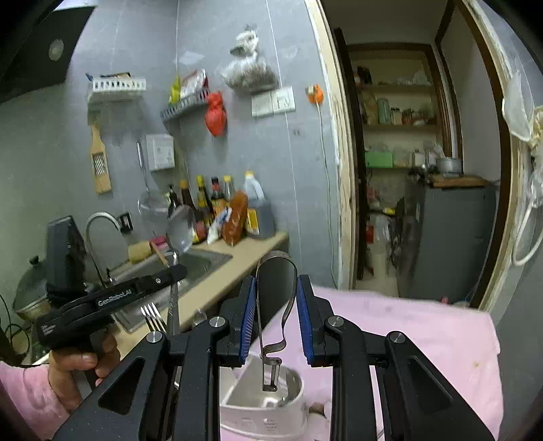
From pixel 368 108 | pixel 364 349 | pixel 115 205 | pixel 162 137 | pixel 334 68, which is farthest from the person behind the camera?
pixel 368 108

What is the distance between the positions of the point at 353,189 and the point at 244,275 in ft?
1.546

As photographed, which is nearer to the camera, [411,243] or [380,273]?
[411,243]

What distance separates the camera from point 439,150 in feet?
4.037

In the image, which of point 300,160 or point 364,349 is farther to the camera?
point 300,160

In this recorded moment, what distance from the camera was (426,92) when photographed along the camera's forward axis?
3.909 feet

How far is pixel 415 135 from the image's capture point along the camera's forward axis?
142.7 cm

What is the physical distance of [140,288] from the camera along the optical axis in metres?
0.154

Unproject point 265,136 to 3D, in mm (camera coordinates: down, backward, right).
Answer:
(-346, -727, -28)

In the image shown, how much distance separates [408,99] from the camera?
1323mm

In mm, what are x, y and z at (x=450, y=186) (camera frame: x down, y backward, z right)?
(-212, -748, 886)

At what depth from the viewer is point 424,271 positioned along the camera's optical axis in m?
0.923

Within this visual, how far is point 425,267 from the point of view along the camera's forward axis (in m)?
0.914

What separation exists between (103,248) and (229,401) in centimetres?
80.3

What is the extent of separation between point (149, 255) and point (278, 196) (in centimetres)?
58.4

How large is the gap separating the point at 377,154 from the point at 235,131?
129.8cm

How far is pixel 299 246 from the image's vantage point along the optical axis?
83.2 centimetres

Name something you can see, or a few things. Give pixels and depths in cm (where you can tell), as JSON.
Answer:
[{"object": "grey cabinet", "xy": [448, 234], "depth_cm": 79.6}, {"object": "pink tablecloth", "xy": [407, 326], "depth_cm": 30.2}, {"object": "looped steel peeler", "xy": [275, 305]}, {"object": "fork", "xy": [153, 315], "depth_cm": 24.1}, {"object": "doorway", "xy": [424, 170], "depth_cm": 103.1}, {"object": "spoon", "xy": [181, 228]}]
